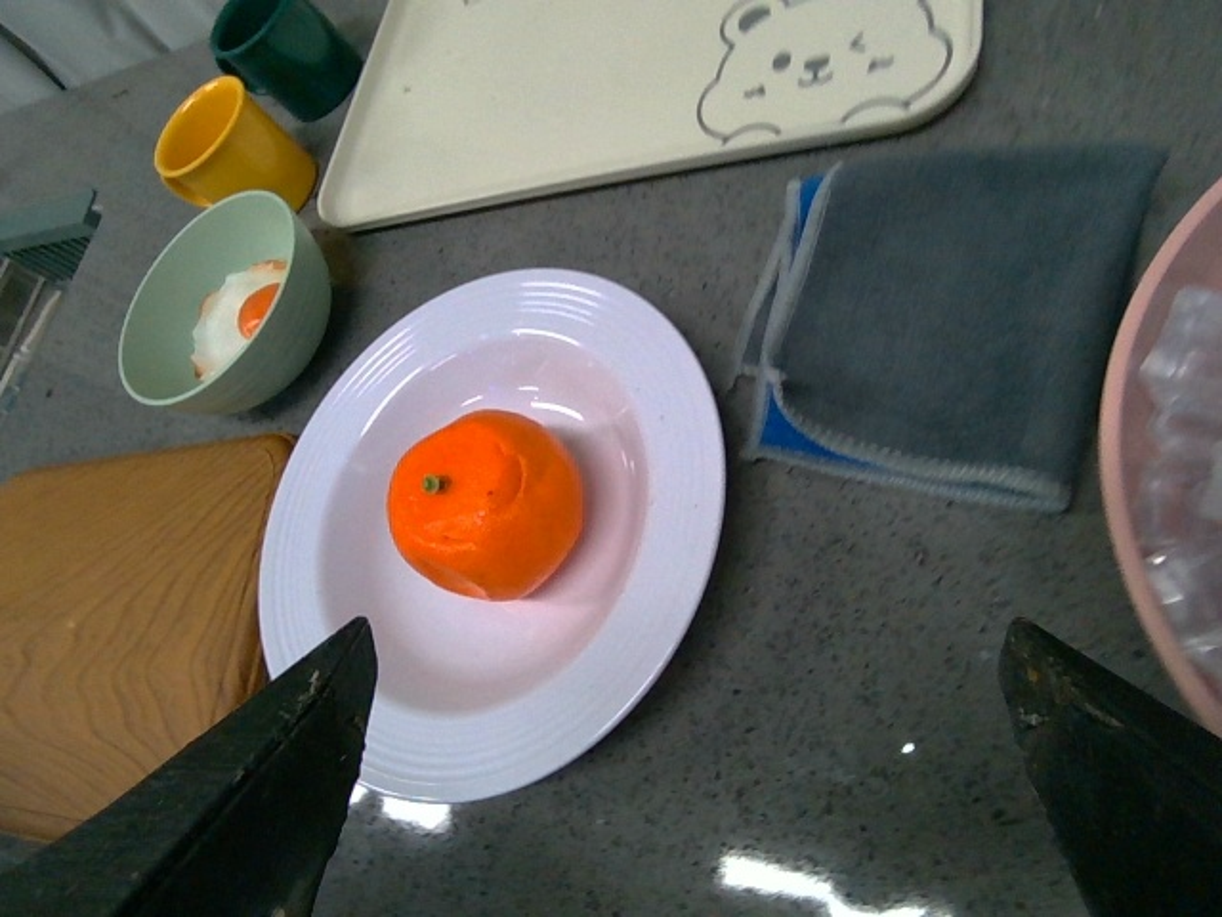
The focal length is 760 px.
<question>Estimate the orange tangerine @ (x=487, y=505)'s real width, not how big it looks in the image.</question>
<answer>7.2cm</answer>
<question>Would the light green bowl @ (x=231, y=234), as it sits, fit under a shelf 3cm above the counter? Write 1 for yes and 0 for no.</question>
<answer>0</answer>
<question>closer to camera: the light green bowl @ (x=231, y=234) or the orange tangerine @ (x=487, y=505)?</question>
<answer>The orange tangerine</answer>
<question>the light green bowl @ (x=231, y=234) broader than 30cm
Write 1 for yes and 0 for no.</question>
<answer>0</answer>
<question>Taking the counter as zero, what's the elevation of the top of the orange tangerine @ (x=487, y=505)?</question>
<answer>6.4cm</answer>
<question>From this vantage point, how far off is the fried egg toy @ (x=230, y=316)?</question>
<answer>44.4cm</answer>
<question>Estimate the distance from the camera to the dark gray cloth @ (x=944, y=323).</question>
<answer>26.9cm</answer>
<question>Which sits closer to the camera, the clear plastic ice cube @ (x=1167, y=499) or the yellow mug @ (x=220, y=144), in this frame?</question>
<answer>The clear plastic ice cube</answer>
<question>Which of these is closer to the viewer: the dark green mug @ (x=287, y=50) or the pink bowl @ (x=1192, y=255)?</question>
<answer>The pink bowl</answer>
